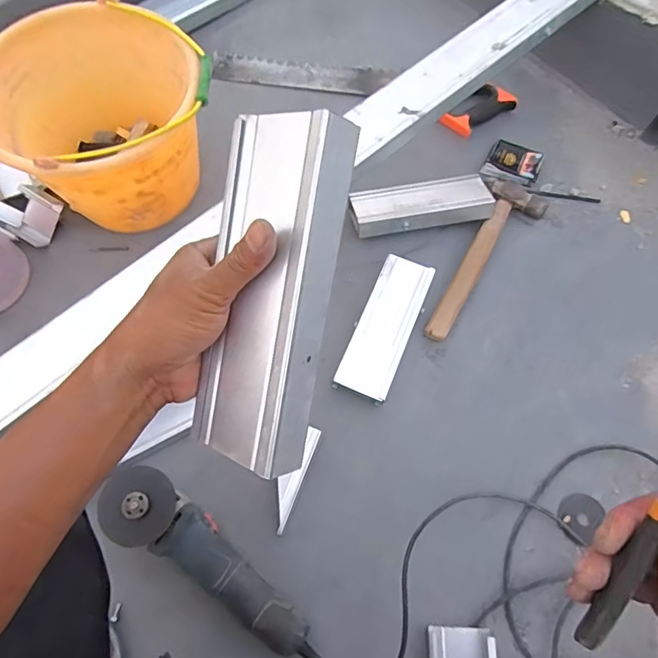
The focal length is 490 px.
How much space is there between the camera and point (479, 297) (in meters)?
0.766

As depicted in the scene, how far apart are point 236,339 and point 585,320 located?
0.642 m

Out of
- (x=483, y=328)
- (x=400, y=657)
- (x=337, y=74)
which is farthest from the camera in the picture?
(x=337, y=74)

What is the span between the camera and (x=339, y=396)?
70.5cm

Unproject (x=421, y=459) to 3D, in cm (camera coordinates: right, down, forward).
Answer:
(12.5, 17.5, 65.6)

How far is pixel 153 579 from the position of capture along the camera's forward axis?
63.7 cm

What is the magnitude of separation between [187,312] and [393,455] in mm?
445

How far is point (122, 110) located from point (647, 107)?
0.913 m

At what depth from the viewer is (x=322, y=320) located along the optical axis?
30.4 cm

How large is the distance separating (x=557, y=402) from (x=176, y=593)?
1.938 ft

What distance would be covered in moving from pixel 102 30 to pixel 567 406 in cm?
88.4

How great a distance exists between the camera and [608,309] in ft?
2.513

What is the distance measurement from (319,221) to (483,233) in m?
0.576

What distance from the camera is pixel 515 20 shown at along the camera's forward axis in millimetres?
751

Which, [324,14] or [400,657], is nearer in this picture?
[400,657]

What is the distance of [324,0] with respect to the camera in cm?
102.3

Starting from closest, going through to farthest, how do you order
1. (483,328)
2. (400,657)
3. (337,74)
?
(400,657), (483,328), (337,74)

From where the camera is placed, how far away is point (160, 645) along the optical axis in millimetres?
612

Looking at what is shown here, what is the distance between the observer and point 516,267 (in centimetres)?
78.0

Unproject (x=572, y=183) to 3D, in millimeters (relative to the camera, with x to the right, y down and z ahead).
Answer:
(422, -253, 845)

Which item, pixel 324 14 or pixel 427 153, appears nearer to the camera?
pixel 427 153

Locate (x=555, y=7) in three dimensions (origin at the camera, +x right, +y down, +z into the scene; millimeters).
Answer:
(352, -500, 758)

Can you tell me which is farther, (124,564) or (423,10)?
(423,10)
